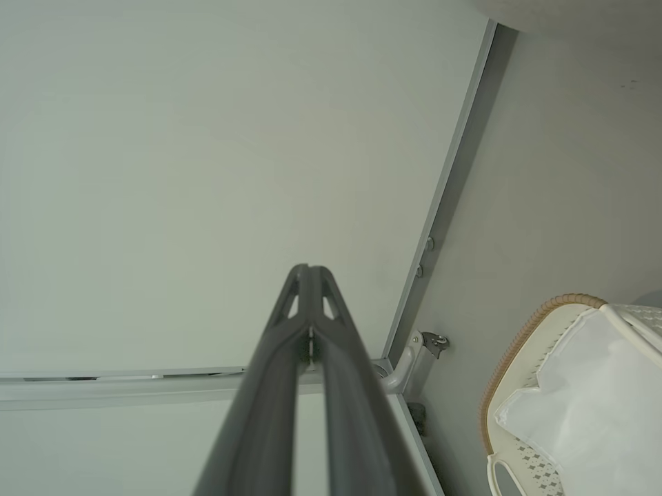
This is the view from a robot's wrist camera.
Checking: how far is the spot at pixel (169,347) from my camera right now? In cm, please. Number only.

86.9

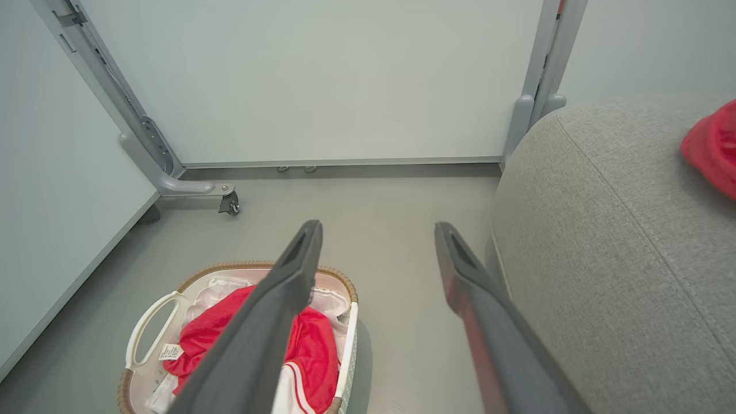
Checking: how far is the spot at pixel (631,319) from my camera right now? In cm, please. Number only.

20.4

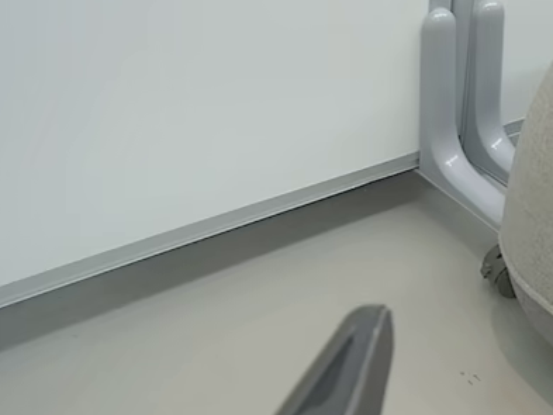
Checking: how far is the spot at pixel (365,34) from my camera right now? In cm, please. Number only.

68.1

